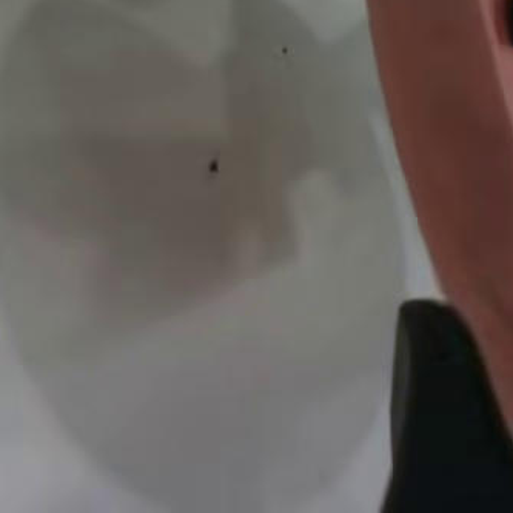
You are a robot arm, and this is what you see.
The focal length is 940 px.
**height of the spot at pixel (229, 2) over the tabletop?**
It's 0.0 centimeters up.

